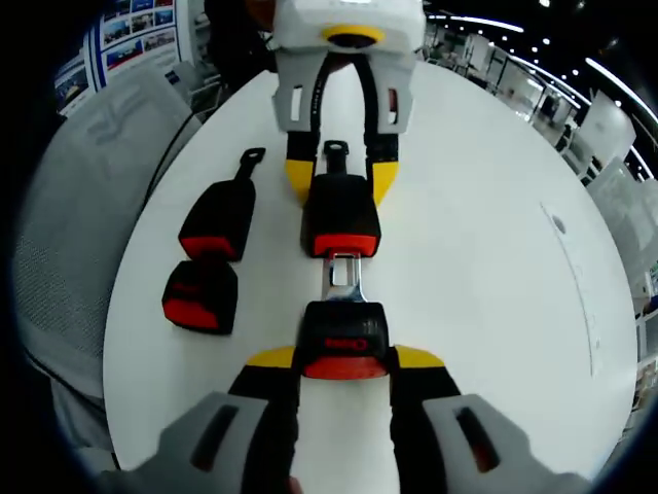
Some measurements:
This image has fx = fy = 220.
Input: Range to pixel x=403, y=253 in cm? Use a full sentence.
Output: The distance from the camera to pixel x=403, y=253 is 16.9cm.
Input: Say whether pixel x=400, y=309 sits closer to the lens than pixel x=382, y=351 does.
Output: No
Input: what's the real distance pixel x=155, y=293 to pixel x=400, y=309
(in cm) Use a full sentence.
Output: Pixel x=400, y=309 lies at a distance from pixel x=155, y=293 of about 19.9cm.
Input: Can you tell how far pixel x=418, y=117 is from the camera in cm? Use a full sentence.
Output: From where the picture was taken, pixel x=418, y=117 is about 32.3cm away.
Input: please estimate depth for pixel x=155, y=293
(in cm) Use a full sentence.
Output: Along the camera's viewing axis, pixel x=155, y=293 is 13.5cm out.
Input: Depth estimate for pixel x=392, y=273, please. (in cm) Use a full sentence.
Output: Measured from the camera, pixel x=392, y=273 is 16.0cm away.
